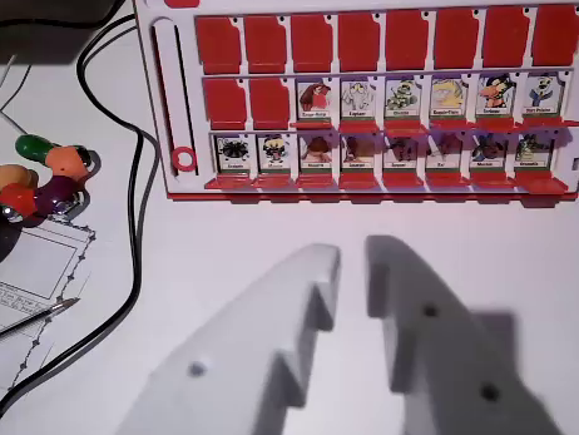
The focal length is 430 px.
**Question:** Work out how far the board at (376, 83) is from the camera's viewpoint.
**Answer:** The depth is 29.2 centimetres.

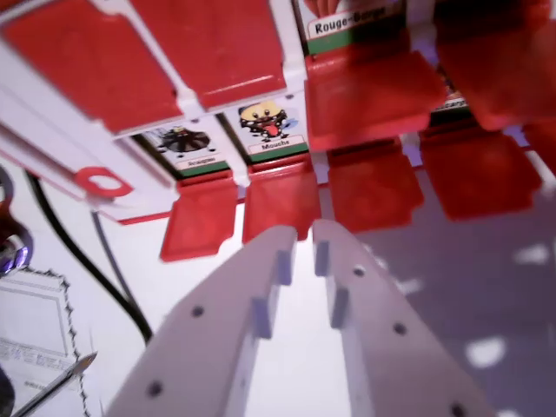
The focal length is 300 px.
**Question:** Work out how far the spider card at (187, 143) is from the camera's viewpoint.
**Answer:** The depth is 11.1 centimetres.

